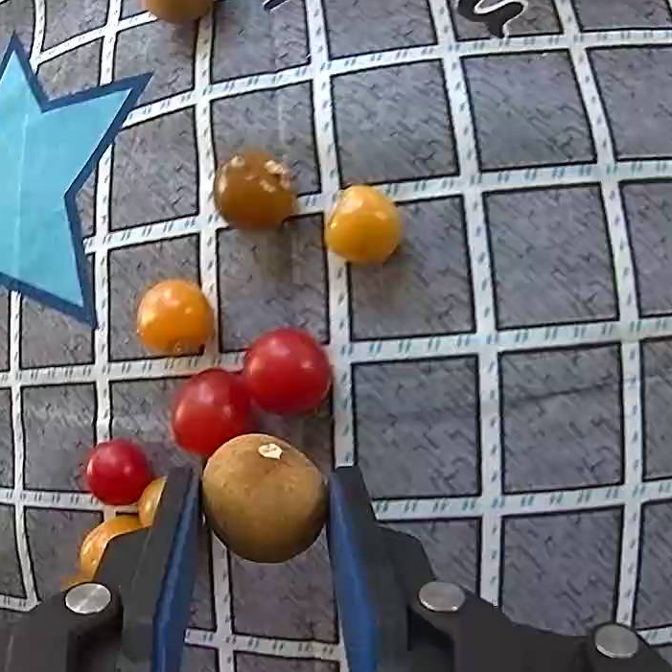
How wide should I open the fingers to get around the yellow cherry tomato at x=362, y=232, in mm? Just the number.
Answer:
19
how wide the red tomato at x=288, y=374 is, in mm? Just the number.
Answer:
22
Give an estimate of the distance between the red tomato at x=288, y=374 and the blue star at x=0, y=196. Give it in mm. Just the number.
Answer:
143
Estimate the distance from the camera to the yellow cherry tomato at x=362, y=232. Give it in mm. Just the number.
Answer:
148
